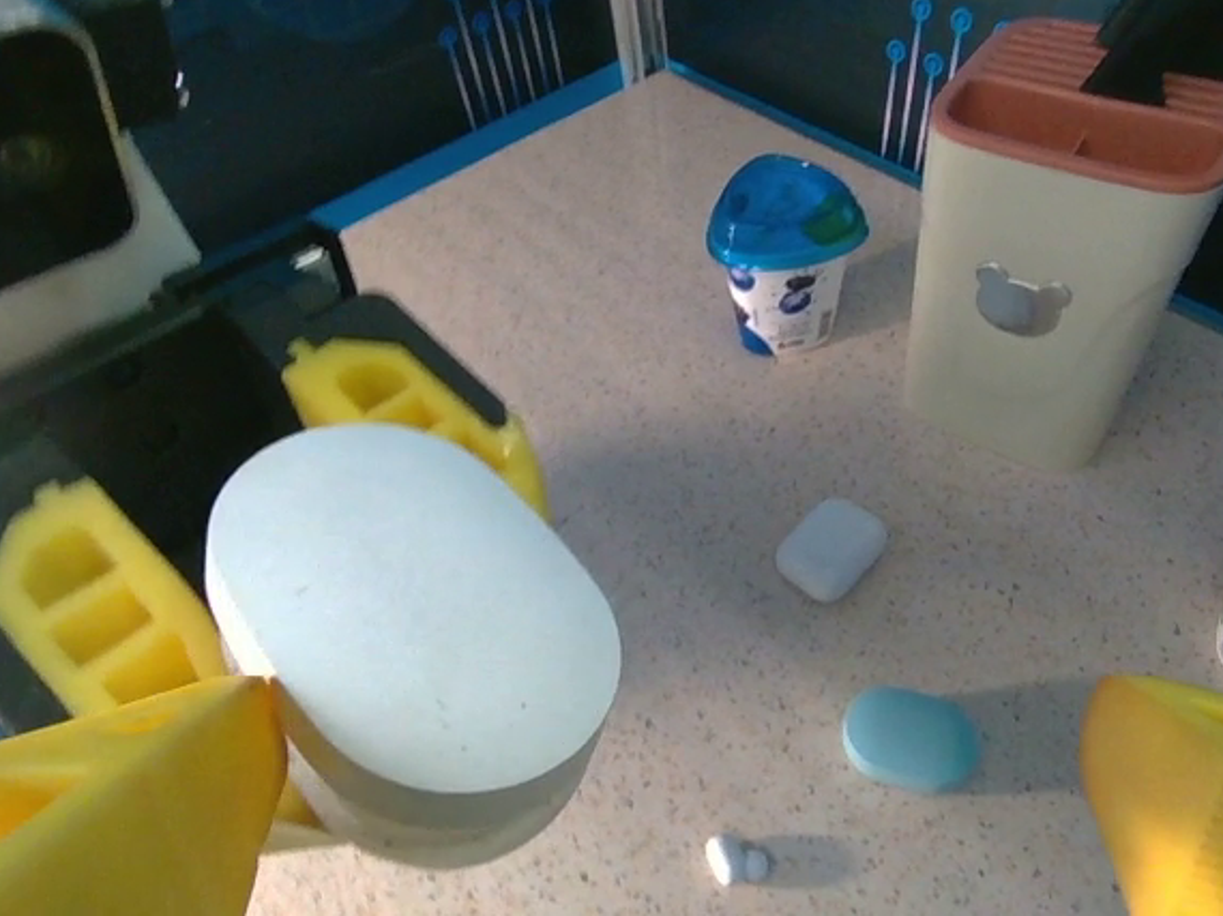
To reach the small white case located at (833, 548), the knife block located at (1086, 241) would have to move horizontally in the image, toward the left.
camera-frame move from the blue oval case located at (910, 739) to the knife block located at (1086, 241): 8 cm right, 22 cm up and 0 cm forward
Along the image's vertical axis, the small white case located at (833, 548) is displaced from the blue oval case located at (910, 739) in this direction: up.
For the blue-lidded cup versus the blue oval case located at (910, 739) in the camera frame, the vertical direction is up.
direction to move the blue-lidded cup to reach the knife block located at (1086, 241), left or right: right
